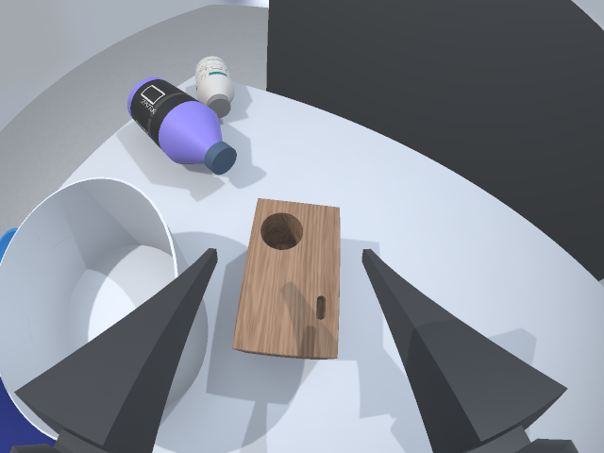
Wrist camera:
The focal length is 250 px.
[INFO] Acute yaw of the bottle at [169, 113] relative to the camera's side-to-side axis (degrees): 42
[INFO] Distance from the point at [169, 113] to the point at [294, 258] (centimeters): 19.5
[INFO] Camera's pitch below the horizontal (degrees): 59
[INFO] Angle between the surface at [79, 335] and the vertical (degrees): 90
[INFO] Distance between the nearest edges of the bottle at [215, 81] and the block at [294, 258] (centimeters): 18.0
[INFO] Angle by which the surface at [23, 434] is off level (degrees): 90
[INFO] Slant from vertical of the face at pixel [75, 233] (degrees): 6
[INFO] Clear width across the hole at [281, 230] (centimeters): 2.8
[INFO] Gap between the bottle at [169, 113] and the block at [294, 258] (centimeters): 7.2
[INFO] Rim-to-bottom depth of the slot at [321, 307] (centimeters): 0.9
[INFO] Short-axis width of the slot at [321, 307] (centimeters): 0.5
